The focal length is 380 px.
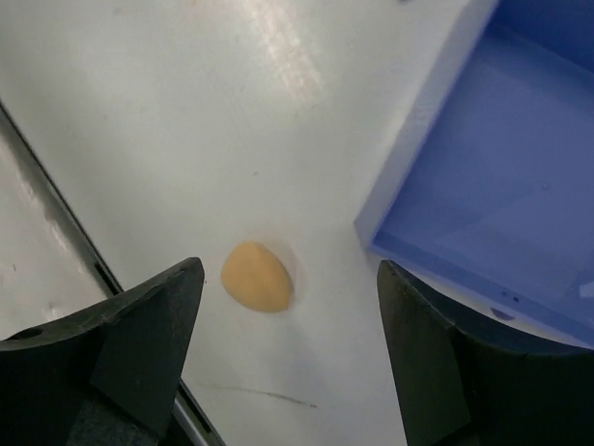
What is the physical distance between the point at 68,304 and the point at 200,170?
15.0 cm

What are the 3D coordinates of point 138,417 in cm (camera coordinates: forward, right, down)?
(9.5, -3.9, 4.8)

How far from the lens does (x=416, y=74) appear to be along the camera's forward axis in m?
0.258

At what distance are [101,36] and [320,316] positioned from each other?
0.844ft

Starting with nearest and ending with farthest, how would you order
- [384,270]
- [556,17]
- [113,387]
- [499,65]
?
[113,387]
[384,270]
[556,17]
[499,65]

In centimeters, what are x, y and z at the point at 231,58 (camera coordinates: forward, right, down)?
(26.3, -4.6, -11.4)

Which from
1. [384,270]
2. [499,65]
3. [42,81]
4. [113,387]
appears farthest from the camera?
[42,81]

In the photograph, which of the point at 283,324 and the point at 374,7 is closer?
the point at 374,7

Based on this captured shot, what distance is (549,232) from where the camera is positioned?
10.63 inches

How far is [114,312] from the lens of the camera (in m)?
0.091

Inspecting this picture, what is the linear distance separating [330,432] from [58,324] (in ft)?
0.938

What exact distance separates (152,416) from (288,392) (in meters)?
0.224

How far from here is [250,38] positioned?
10.21 inches

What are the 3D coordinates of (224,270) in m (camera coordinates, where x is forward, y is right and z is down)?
(0.273, -0.052, 0.034)

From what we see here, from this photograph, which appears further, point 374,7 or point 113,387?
point 374,7

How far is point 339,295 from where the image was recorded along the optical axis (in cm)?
29.0

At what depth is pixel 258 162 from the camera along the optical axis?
10.82 inches

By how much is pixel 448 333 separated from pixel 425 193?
206 millimetres

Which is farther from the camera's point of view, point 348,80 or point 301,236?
point 301,236

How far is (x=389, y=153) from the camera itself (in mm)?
269

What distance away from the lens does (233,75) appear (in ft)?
0.868

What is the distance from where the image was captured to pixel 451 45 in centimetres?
25.3

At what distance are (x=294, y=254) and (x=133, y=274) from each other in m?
0.126
